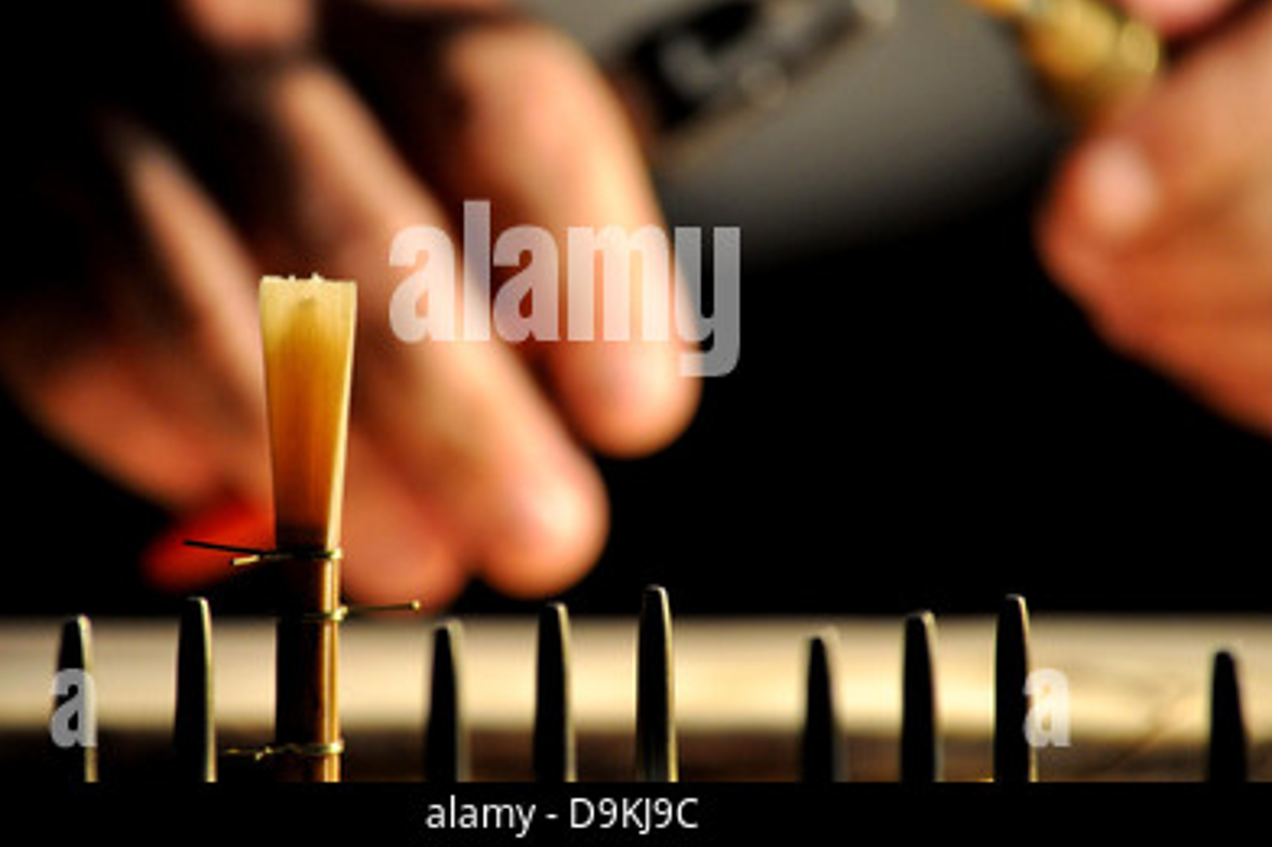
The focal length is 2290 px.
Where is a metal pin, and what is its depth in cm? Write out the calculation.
Position in the image: (653, 692)
Opposite edges: (653, 589), (657, 780)
Size in the image = √((657 - 653)² + (780 - 589)²) = 191 px
Real size ≈ 2.1 cm
Depth = focal length × real size / size in the image = 2290 × 2.1 / 191 = 25.2 cm
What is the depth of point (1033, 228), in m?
0.356
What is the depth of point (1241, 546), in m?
0.367
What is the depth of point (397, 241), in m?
0.327
